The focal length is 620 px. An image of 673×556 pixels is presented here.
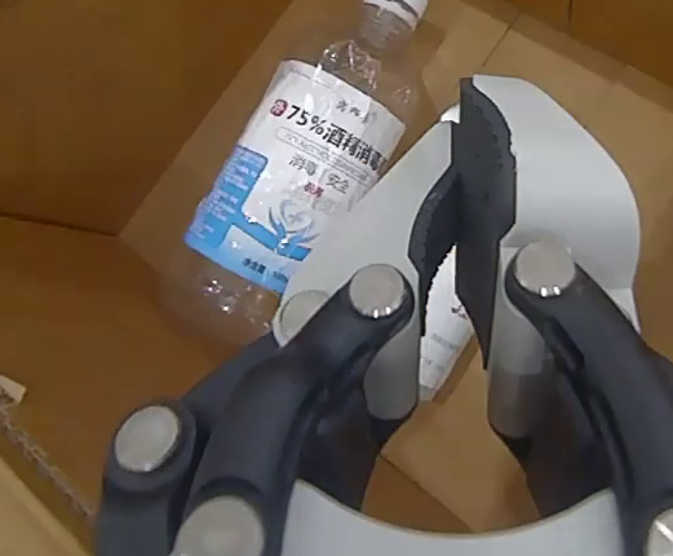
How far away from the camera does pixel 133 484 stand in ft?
0.252

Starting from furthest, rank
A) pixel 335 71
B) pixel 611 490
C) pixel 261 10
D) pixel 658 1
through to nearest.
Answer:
pixel 261 10
pixel 335 71
pixel 658 1
pixel 611 490

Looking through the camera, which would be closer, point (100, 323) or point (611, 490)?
point (611, 490)

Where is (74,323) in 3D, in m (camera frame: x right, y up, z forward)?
(-0.092, -0.014, 0.250)

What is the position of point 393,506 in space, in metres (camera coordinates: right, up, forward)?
(0.023, -0.090, 0.274)

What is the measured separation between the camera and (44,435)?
187mm

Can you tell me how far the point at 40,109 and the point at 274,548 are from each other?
0.809ft

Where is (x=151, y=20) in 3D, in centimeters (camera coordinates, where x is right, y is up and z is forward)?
(-8.4, 11.2, 27.5)

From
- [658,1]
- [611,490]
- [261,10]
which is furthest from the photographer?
[261,10]

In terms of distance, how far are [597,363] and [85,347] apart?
0.660 feet

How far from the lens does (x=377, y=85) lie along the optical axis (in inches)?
10.11

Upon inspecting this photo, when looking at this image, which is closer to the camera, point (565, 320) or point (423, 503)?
point (565, 320)

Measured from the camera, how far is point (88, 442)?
19.5 cm

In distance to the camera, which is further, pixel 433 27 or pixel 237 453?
pixel 433 27

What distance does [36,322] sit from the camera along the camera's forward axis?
23.4 cm

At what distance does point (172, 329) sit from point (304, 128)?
104mm

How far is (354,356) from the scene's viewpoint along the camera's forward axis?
8.6 centimetres

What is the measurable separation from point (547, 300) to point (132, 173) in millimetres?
288

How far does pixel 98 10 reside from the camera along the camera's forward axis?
253 mm

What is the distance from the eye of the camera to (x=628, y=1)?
0.218m

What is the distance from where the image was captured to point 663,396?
71 mm

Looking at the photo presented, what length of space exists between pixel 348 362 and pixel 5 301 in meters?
0.183

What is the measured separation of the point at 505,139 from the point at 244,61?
0.272 meters
